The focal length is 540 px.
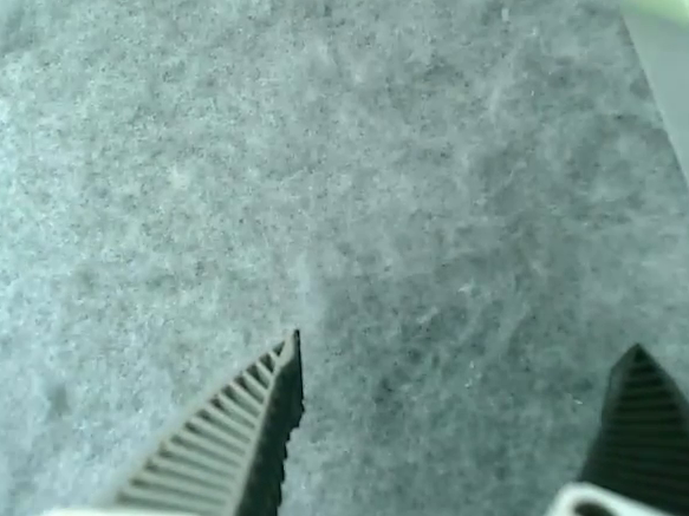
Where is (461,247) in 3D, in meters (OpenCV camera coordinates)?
(0.031, -0.003, 0.145)

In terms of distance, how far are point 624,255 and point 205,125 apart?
12.0 cm

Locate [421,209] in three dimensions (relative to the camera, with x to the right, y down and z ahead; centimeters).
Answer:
(2.1, -1.3, 14.7)

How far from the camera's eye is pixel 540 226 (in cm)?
14.3

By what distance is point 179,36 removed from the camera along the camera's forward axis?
0.530ft

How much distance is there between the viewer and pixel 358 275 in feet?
0.48

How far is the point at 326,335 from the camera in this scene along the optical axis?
14.6cm

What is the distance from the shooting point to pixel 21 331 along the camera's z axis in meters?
0.15

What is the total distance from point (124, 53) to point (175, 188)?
45 mm

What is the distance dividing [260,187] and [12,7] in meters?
0.10

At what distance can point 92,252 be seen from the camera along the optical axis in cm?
15.5

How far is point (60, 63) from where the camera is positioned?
0.537ft

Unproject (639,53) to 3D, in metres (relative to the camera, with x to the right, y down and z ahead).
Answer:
(0.080, -0.055, 0.145)

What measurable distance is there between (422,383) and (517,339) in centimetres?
2.7

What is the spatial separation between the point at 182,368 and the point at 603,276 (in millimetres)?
115

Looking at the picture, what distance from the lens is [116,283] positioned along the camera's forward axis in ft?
0.50

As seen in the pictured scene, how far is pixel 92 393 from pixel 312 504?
0.223 feet

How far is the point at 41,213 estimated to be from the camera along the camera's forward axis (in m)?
0.16
